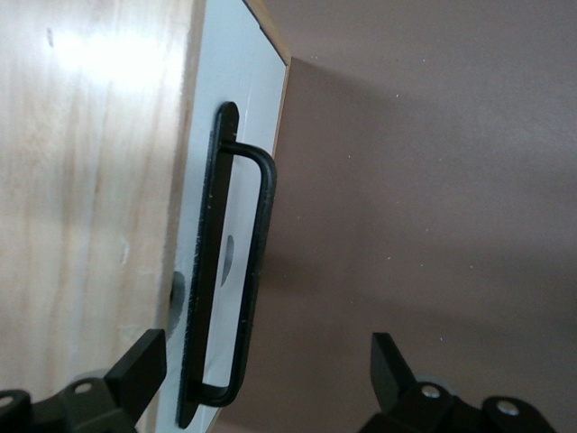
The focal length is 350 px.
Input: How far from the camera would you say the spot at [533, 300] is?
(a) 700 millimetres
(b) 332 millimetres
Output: b
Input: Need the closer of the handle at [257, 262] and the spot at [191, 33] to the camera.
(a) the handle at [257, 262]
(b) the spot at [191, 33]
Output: b
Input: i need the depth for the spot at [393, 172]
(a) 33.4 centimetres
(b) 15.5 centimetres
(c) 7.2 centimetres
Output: a
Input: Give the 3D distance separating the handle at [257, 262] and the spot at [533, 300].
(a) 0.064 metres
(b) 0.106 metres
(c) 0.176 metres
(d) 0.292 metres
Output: d
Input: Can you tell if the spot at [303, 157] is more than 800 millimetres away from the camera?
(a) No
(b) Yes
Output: a
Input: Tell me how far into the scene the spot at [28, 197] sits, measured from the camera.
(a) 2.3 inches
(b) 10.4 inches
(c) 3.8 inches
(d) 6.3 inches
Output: d
